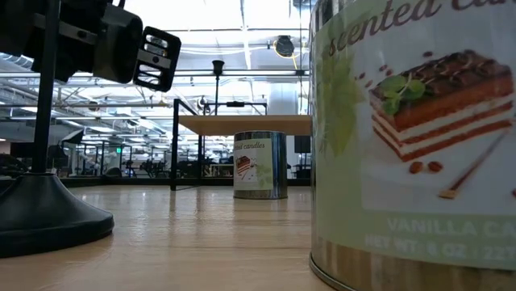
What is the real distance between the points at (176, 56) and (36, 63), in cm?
17.4
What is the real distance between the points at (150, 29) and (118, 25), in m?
0.057
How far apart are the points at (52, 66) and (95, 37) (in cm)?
20.2
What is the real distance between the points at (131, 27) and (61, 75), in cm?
15.5
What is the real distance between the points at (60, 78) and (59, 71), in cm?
0.8
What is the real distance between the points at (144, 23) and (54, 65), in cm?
15.1
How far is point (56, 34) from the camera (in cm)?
21.7
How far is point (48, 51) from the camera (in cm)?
22.2
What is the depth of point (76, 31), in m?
0.213
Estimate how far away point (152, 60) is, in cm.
25.1
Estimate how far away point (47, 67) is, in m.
0.302
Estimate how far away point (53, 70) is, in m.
0.306
